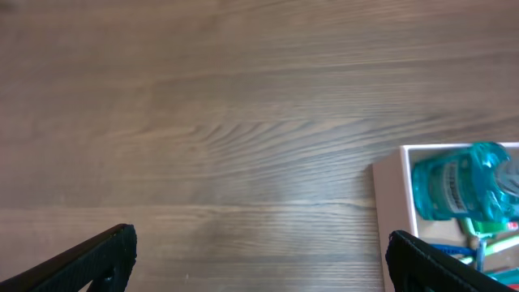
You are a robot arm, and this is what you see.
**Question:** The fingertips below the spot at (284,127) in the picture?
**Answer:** yes

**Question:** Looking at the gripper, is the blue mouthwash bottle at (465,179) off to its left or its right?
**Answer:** right

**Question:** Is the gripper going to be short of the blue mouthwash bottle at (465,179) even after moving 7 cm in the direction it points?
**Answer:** yes

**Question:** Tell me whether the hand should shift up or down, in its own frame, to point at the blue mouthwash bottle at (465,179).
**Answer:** down

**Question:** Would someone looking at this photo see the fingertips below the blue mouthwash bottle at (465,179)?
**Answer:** yes

